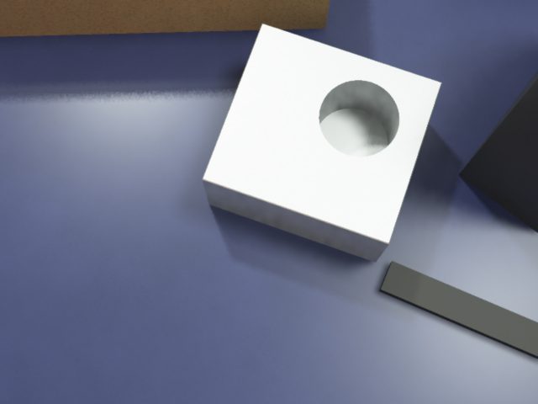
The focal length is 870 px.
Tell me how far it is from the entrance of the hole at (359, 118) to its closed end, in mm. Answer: 37
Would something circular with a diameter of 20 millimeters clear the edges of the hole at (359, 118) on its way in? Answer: Yep
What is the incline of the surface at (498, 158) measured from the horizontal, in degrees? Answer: 90
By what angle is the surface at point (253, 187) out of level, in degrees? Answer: 0
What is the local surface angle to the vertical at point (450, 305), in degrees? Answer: 90
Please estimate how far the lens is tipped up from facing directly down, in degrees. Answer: 13
